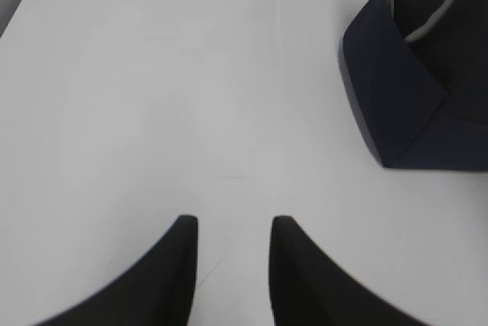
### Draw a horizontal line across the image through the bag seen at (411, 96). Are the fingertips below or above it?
below

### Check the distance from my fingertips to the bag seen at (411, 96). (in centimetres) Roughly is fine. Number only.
33

